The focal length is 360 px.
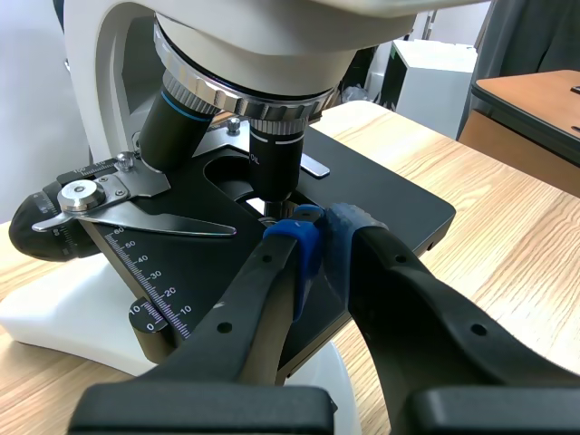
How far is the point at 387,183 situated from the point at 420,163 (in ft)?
1.381

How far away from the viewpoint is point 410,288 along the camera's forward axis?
0.264 feet

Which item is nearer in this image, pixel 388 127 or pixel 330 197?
pixel 330 197

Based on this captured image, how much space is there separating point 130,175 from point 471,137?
1015 mm

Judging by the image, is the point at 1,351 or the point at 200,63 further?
the point at 1,351

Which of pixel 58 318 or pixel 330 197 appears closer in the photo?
pixel 330 197

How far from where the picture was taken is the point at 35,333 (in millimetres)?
270

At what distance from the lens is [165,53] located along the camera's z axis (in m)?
0.112

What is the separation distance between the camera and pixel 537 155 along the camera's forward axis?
804 millimetres

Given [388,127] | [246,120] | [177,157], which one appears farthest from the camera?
[388,127]

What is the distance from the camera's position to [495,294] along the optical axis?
0.379 m

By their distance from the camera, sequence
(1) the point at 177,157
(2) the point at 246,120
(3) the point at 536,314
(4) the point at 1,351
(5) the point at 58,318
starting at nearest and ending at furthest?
(1) the point at 177,157
(2) the point at 246,120
(5) the point at 58,318
(4) the point at 1,351
(3) the point at 536,314

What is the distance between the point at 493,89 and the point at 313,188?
2.910 ft

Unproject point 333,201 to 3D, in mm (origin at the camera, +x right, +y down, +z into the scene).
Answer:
(19, -11, 173)

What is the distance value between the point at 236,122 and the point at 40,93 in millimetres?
1217

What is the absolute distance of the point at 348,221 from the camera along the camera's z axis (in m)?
0.112

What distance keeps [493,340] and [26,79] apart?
1372mm

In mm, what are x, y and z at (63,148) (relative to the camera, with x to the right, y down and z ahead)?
(-797, -264, 1227)

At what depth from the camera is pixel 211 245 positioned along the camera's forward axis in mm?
144

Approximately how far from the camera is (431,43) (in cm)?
200.4

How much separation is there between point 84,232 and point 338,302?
171 millimetres

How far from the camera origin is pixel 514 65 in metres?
1.291

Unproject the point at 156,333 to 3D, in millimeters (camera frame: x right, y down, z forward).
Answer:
(-44, 35, 114)
